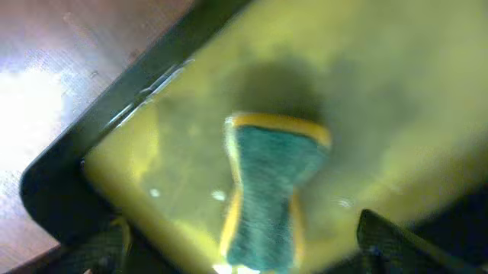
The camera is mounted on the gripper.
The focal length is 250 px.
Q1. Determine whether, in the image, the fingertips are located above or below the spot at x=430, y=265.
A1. Above.

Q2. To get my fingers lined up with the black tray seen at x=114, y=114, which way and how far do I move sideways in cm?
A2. 7.6 centimeters left.

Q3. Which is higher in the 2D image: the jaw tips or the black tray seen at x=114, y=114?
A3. The black tray seen at x=114, y=114.

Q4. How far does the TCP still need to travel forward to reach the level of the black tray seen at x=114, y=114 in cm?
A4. 6.6 centimeters.

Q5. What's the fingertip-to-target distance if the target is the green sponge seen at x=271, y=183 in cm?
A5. 4.3 centimeters.

